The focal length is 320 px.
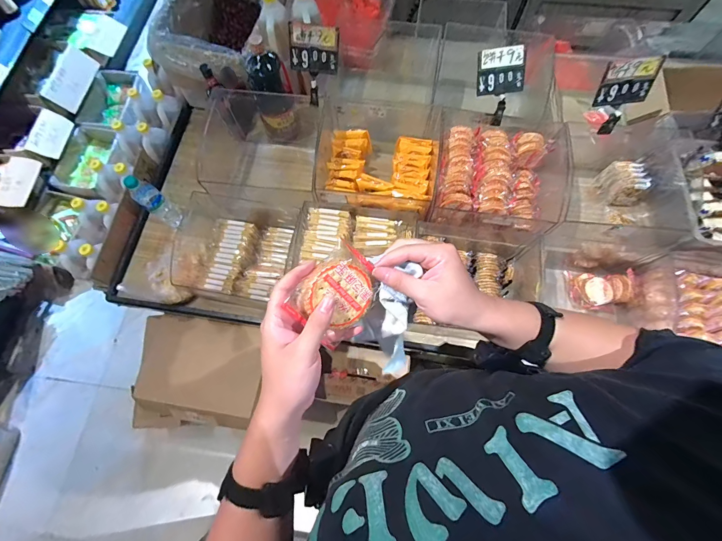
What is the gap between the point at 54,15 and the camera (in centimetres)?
186.9

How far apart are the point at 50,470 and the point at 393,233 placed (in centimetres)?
185.9

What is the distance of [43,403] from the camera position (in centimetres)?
151.2

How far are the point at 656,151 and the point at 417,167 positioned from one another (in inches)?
25.66

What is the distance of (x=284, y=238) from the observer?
95.6 cm

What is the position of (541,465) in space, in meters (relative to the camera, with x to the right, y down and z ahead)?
(0.133, 0.143, 0.235)

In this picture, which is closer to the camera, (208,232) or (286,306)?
(286,306)

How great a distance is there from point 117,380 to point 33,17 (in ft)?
6.296

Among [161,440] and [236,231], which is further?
[161,440]

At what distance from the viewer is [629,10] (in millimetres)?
1313

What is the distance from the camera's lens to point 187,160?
112.6 cm

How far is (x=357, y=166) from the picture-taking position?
0.885 m

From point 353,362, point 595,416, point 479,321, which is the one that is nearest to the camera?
point 595,416

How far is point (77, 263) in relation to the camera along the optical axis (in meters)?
1.002

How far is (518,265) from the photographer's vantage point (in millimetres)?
904

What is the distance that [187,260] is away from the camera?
93.8 centimetres

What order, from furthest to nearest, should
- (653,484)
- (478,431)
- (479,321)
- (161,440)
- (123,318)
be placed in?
(123,318) > (161,440) > (479,321) > (478,431) > (653,484)

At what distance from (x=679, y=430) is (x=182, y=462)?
181.8cm

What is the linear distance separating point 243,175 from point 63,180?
1506 mm

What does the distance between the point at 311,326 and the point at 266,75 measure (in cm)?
76.3

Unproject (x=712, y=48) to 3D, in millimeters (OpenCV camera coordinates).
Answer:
(1241, -786, 1127)

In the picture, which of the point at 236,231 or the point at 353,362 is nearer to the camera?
the point at 236,231

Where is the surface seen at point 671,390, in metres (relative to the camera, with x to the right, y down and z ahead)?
(0.243, 0.094, 0.250)
